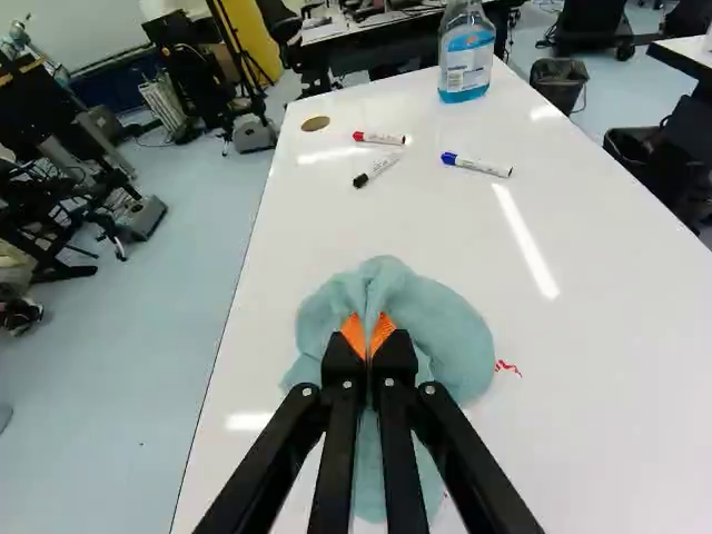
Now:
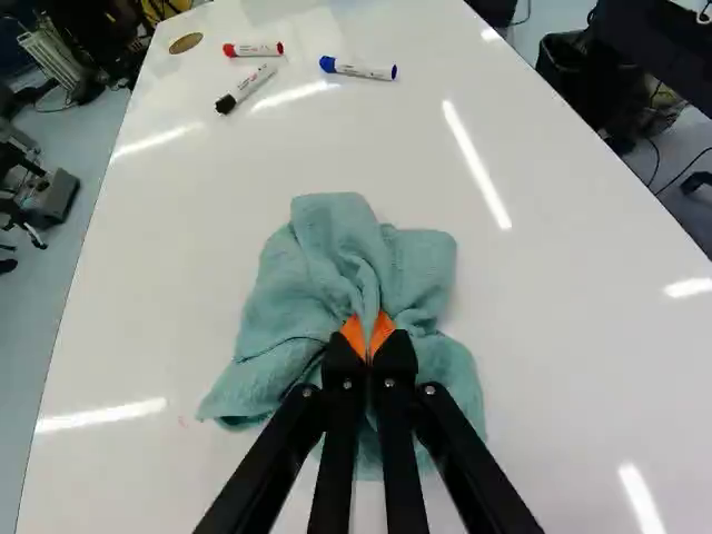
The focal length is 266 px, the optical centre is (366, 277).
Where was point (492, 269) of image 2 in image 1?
[629, 360]
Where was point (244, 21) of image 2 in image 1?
[365, 112]
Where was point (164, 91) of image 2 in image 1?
[302, 162]
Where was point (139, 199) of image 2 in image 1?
[293, 251]
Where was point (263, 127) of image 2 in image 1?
[394, 204]
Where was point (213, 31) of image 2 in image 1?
[342, 117]
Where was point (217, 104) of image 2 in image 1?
[354, 180]
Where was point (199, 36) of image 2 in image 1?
[326, 119]
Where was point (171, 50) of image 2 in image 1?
[302, 128]
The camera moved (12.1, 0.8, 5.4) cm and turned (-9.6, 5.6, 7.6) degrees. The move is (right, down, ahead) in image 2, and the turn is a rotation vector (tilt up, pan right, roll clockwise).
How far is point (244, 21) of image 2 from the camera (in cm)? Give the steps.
Match in image 1: (365, 112)
Lens distortion: too large to triangulate
Depth ≈ 51.9 cm
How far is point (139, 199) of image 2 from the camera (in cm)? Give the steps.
Match in image 1: (293, 251)
Lens distortion: small
With the camera's turn undone = (293, 251) rotated by (9.6, -5.6, -7.6) degrees = (256, 216)
Shift in x = 256 - 139 = 117 px
Pixels from centre = 256 - 366 = -110 px
Depth = (focal length × move right - pixels from centre × move ahead) / shift = (266 × 12.1 - (-110) × 5.4) / 117 = (3218.6 - (-594)) / 117 = 3812.6 / 117 = 32.6 cm
